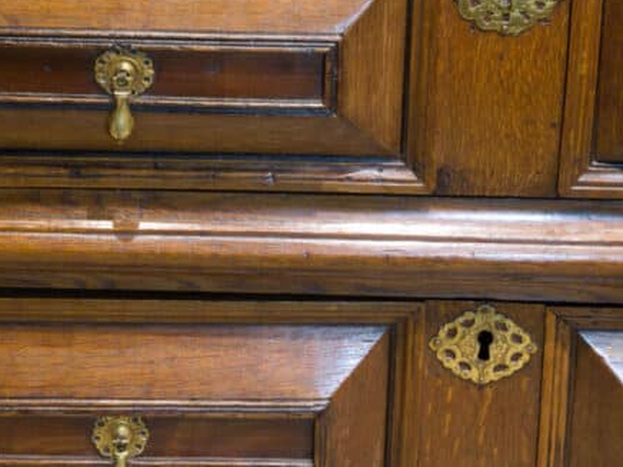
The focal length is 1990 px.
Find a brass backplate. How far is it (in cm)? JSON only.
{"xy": [483, 346], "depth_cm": 129.1}
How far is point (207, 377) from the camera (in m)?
1.292
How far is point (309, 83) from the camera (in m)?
1.261
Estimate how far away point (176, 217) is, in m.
1.270
